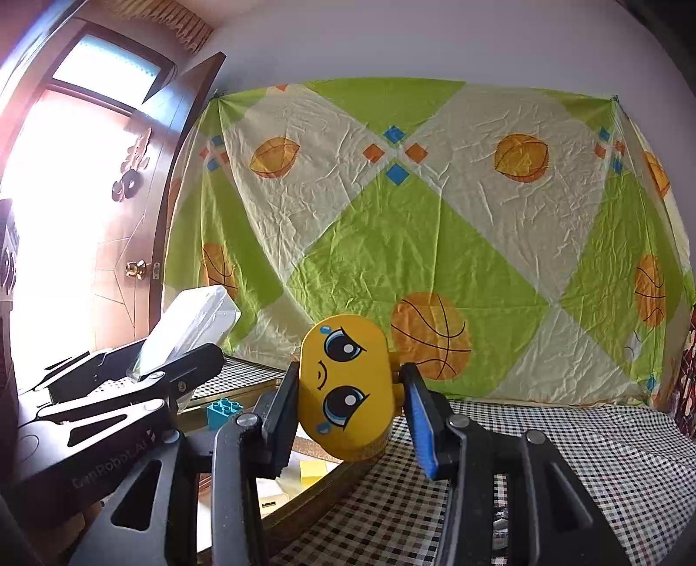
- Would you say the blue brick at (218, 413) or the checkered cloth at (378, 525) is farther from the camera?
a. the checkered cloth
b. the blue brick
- b. the blue brick
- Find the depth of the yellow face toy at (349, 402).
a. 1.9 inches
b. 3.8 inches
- b. 3.8 inches
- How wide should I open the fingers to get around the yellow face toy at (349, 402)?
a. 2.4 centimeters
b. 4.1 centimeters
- b. 4.1 centimeters
